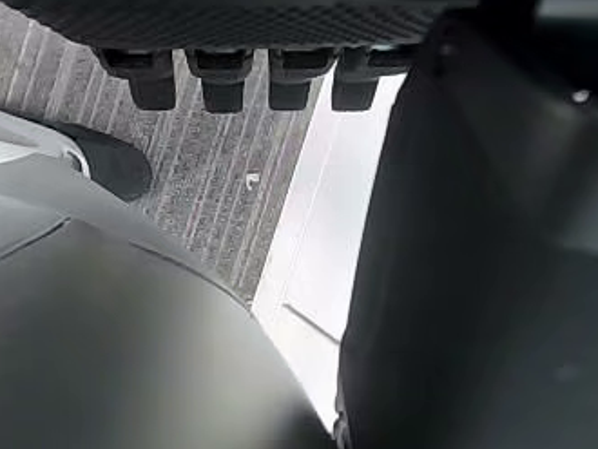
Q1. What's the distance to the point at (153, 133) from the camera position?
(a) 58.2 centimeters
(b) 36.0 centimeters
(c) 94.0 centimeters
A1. a

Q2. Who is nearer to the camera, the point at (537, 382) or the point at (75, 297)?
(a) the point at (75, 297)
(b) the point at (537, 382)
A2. b

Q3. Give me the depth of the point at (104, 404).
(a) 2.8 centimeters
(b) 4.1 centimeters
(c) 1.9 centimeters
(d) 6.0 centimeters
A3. d

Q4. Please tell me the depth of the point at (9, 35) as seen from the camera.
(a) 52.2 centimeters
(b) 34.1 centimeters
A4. a

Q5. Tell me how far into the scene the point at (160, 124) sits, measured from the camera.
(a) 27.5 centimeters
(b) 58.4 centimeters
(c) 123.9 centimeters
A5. b

